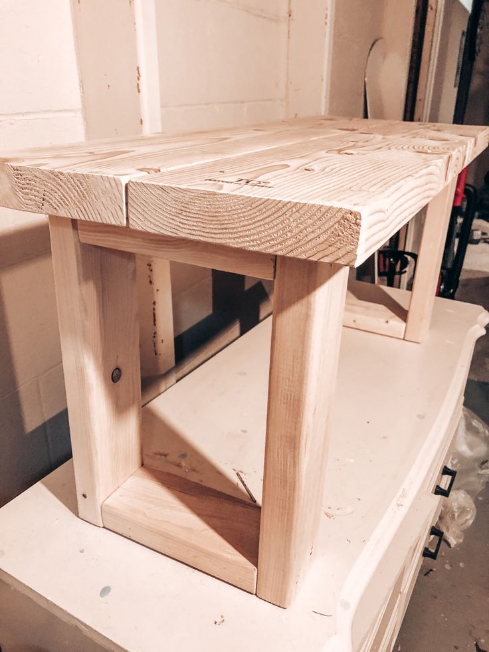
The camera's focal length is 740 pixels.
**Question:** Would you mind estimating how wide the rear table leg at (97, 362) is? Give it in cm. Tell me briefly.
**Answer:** The width of the rear table leg at (97, 362) is 8.5 cm.

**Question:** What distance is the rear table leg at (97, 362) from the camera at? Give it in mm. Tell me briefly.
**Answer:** The camera is separated from the rear table leg at (97, 362) by 861 mm.

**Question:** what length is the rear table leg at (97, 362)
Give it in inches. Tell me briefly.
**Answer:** The span of the rear table leg at (97, 362) along its longest direction is 14.2 in.

